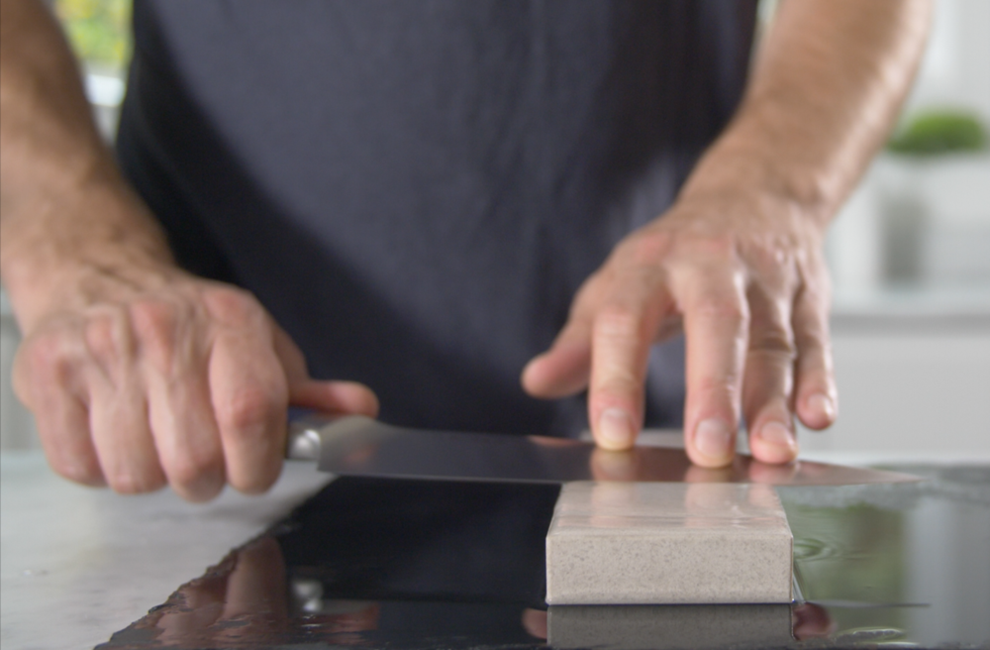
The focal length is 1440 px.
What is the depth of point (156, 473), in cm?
50.4
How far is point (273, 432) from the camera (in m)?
0.50
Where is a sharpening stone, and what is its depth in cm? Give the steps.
Location: (667, 545)
Opposite edges: (546, 545), (792, 545)
Span in pixels = 792 - 546 = 246 px
True span ~ 6.7 cm
Depth = focal length * true span / span in pixels = 1440 * 6.7 / 246 = 39.2 cm
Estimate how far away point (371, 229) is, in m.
0.62
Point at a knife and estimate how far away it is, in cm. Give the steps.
Location: (534, 459)
Opposite edges: (291, 444), (920, 479)
Span in pixels = sqrt((920 - 291)**2 + (479 - 444)**2) = 630 px
True span ~ 21.3 cm
Depth = focal length * true span / span in pixels = 1440 * 21.3 / 630 = 48.7 cm
